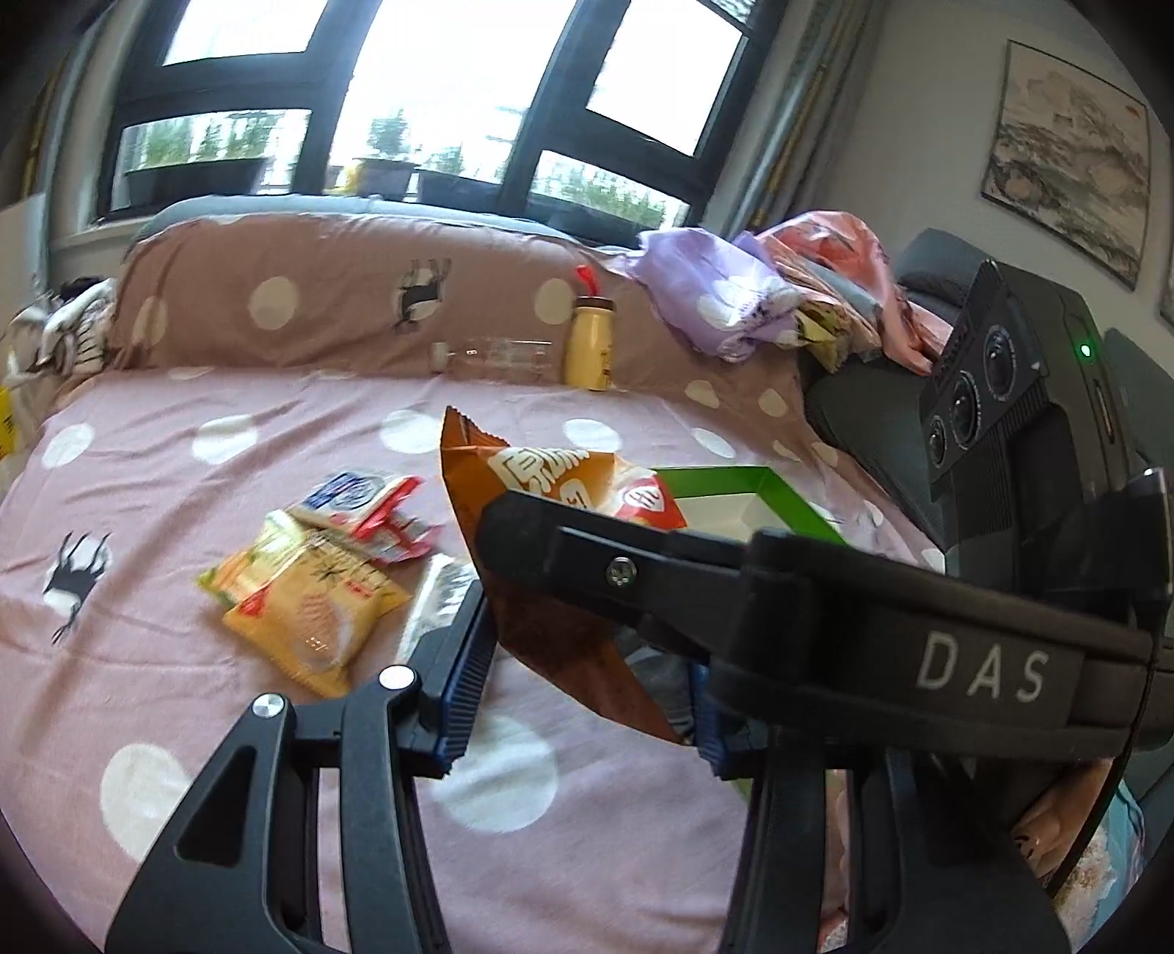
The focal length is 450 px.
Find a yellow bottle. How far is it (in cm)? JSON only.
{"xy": [591, 344], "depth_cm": 62.6}
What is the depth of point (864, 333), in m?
0.735
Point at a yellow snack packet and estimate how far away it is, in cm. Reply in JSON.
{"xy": [308, 609], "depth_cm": 20.1}
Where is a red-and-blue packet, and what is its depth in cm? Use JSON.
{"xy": [366, 505], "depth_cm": 27.9}
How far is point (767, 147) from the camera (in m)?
1.075
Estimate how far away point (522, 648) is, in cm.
10.1
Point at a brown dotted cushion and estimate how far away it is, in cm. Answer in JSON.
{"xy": [330, 309], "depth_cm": 47.5}
